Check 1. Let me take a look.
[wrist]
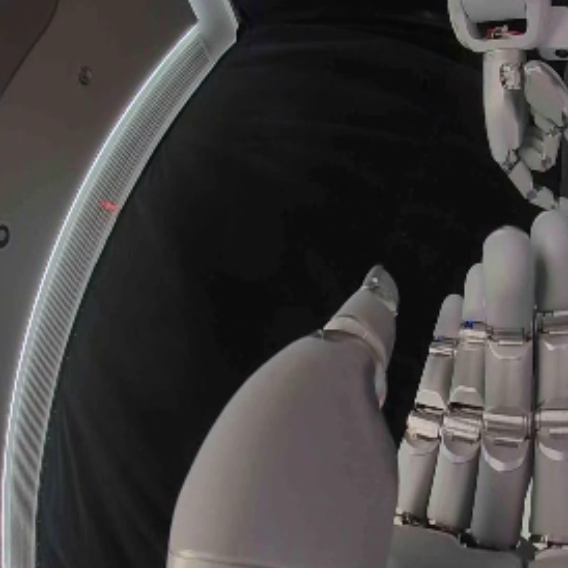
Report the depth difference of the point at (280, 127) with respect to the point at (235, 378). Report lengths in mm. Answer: ~258 mm
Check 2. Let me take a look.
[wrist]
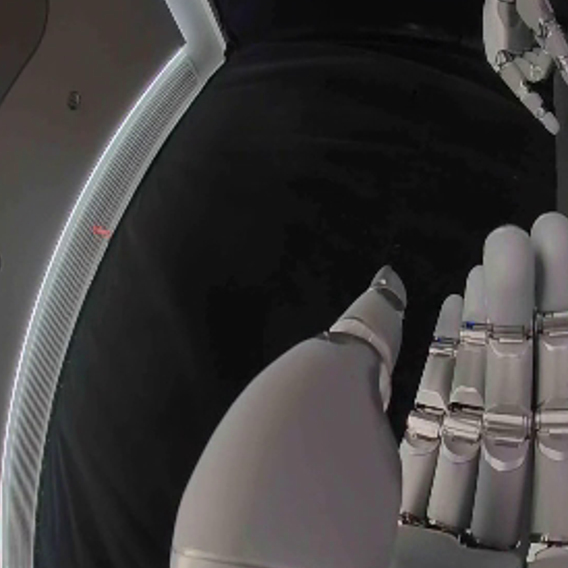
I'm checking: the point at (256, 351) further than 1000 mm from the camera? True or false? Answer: False
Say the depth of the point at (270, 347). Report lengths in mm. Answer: ~687 mm
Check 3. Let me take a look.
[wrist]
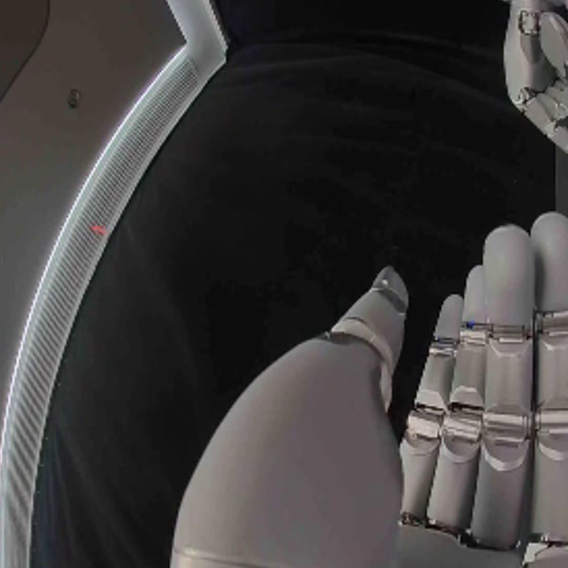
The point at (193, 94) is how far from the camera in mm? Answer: ~1416 mm
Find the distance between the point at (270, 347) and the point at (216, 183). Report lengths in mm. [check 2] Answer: ~552 mm
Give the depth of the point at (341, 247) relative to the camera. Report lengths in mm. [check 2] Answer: ~714 mm
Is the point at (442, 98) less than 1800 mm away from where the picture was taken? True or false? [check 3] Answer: True
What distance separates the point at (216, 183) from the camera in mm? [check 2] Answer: ~1003 mm
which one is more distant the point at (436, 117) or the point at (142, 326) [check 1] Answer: The point at (142, 326)
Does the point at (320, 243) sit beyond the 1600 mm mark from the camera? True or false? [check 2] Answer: False
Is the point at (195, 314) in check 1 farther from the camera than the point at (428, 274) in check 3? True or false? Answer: True
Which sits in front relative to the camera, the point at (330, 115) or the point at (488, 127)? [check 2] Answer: The point at (488, 127)
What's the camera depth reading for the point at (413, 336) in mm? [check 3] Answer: ~573 mm
